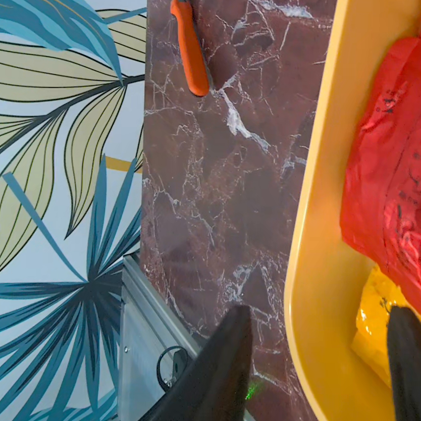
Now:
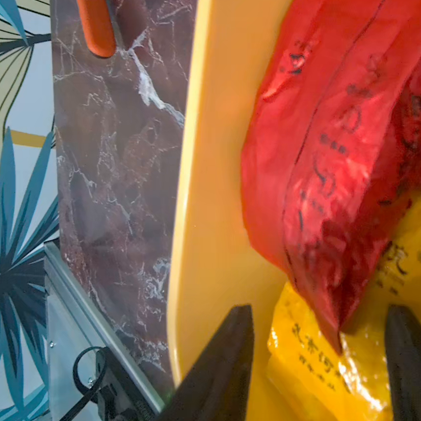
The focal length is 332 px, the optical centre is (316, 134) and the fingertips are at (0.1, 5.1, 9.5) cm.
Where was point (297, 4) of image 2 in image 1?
[385, 63]
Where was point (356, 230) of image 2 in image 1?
out of view
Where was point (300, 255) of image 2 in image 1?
[397, 237]
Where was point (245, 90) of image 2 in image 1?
[348, 123]
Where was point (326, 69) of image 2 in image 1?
[413, 110]
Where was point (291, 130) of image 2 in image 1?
[388, 151]
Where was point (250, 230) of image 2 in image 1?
[347, 227]
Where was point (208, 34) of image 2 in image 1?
[331, 84]
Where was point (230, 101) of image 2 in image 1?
[338, 132]
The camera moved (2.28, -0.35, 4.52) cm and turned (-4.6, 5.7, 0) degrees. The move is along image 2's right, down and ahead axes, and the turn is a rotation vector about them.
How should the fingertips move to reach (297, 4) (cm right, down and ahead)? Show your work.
Match in image 1: (385, 63)
Lens distortion: small
Corrected for the turn = (385, 63) rotated by (4.6, -5.7, 0) degrees = (352, 36)
Disparity in x = 352 − 297 = 55 px
Pixels from centre = 352 − 316 = 36 px
Depth = (focal length × move right − pixels from centre × move ahead) / disparity = (332 × 2.28 − 36 × 4.52) / 55 = (756.96 − 162.72) / 55 = 594.24 / 55 = 10.8 cm
Right of the camera ≈ -0.6 cm
Down from the camera ≈ -3.9 cm
From the fingertips = (right, down, depth) − fingertips = (-0.6, -3.9, 10.8) − (0.1, 5.1, 9.5) = (-0.7, -9.0, 1.3) cm
If I closed now, would that point be between the fingertips? no
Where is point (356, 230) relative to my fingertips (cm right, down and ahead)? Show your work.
Match in image 1: out of view, so can't triangulate
Depth ≈ 8.3 cm
Right of the camera ≈ 1.0 cm
Down from the camera ≈ 2.2 cm
From the fingertips = (right, down, depth) − fingertips = (1.0, 2.2, 8.3) − (0.1, 5.1, 9.5) = (0.9, -2.9, -1.2) cm
If I closed now, would that point be between the fingertips? no
